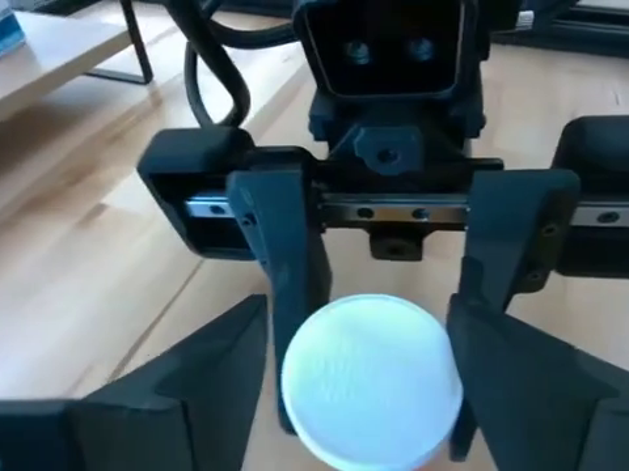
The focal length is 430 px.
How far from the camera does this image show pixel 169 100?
1.147 ft

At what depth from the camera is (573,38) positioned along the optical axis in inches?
15.30

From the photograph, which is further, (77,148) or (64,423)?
(77,148)

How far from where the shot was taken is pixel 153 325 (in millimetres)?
198

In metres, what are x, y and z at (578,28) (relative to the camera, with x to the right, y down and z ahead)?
(0.247, -0.194, 0.391)

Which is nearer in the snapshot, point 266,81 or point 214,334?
point 214,334

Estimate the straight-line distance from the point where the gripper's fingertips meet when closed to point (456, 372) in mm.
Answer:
27

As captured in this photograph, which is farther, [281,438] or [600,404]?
[281,438]

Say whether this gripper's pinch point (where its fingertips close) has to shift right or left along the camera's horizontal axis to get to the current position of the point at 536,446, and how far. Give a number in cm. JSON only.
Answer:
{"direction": "right", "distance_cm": 2.5}

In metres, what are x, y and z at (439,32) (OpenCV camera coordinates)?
(0.034, -0.056, 0.116)

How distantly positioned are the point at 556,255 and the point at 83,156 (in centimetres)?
29.6

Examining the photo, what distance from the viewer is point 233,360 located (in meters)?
0.08

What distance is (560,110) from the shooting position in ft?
1.05

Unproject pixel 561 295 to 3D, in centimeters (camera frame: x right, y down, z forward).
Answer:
(11.9, 2.9, 20.0)

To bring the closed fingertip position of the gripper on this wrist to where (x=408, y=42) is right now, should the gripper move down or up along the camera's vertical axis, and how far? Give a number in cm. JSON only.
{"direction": "up", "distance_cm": 7.5}

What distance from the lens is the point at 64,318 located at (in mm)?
202

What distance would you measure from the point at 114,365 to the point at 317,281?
4.17 inches

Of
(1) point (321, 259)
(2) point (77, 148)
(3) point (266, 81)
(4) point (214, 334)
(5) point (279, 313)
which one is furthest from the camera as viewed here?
(3) point (266, 81)

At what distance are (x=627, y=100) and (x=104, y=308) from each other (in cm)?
39.5

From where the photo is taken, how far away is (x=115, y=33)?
332 millimetres

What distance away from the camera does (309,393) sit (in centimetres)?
10.4

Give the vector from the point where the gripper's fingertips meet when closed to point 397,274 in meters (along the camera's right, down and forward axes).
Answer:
(0.030, 0.000, 0.105)

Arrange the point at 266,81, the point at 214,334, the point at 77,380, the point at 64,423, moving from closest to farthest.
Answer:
the point at 64,423 < the point at 214,334 < the point at 77,380 < the point at 266,81

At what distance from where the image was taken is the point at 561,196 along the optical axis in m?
0.11

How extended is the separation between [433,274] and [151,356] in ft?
0.45

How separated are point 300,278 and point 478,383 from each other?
0.197 ft

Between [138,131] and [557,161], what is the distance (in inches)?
11.19
